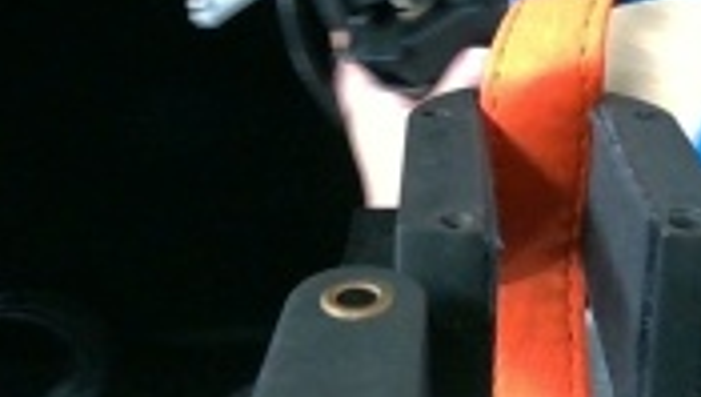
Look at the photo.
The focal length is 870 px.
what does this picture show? it's a close-up of a stitched orange strap between the dark jaws of a gripper, against a mostly black background.
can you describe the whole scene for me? a bright orange strap with stitching along its edges runs vertically between two dark gripper jaws on the right side. in front of them is another dark part with a brass-coloured ring around a hole, and behind are some blurry pale and black shapes. the left side of the picture is mostly very dark.
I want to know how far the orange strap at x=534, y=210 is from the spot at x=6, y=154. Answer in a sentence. The distance is about 115.1 cm.
